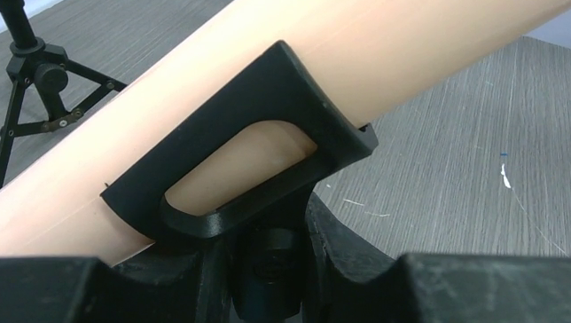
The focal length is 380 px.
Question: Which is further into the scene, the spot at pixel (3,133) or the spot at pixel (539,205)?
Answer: spot at pixel (539,205)

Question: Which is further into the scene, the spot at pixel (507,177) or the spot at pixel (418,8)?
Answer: spot at pixel (507,177)

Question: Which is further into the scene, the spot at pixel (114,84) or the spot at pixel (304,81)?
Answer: spot at pixel (114,84)

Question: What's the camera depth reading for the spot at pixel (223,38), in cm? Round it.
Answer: 6

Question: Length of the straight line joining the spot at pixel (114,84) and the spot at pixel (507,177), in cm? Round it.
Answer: 35

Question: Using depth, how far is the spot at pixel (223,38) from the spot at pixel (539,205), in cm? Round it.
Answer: 36

